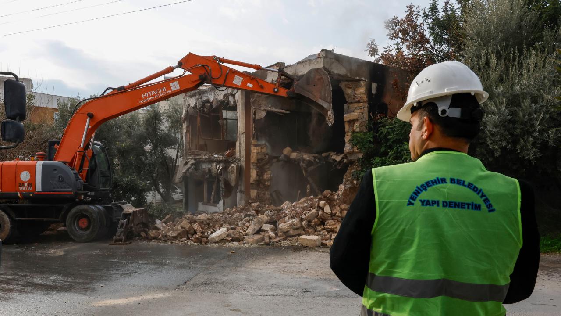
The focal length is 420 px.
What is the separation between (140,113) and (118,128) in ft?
10.0

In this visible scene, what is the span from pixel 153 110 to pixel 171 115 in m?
1.08

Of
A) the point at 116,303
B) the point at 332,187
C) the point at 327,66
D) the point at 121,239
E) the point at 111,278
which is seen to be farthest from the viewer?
the point at 332,187

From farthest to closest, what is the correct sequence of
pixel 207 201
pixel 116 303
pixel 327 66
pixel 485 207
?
pixel 207 201, pixel 327 66, pixel 116 303, pixel 485 207

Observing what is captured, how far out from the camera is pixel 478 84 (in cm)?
163

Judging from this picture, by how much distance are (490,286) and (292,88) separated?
10.0m

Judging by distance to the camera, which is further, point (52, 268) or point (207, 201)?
point (207, 201)

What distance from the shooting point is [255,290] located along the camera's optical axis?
18.5 ft

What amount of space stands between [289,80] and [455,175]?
1093 cm

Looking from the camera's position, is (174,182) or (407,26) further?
(174,182)

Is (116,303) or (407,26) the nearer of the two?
(116,303)

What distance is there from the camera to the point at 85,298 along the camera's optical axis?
5516 mm

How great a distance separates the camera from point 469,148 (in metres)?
9.32

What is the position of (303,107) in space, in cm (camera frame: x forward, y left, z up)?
(1488, -79, 177)

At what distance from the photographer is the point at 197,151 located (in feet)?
55.1

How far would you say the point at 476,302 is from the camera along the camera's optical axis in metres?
1.38

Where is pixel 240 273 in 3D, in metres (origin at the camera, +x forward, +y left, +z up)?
(6.67, 0.62, -1.81)

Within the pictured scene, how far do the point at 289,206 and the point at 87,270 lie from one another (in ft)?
19.9

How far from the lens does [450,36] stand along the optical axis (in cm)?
1403

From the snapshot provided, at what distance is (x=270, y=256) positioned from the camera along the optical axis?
7.96 meters

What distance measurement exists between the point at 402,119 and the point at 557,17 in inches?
442

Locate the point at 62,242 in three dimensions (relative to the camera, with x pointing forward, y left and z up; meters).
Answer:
(9.94, 5.09, -1.97)

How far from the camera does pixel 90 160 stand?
10180 millimetres
